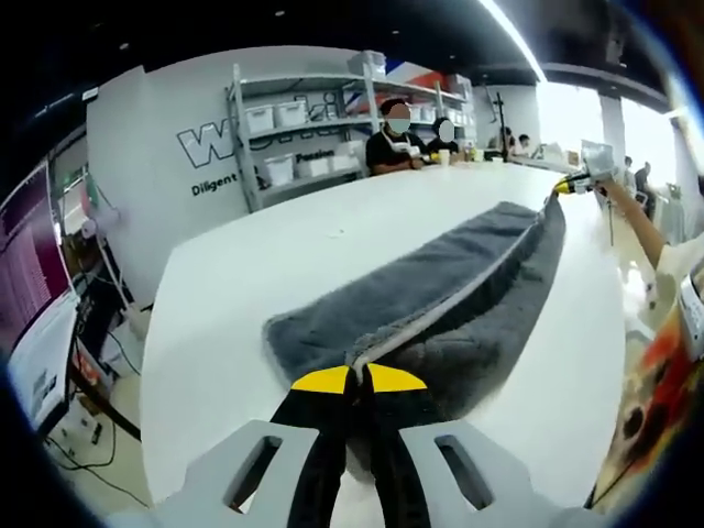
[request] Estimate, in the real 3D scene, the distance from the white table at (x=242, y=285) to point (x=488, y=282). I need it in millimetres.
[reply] They're about 394 millimetres apart.
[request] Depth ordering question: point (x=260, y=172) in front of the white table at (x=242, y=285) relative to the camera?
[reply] no
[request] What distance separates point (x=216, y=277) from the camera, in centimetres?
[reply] 44.1 centimetres or so.
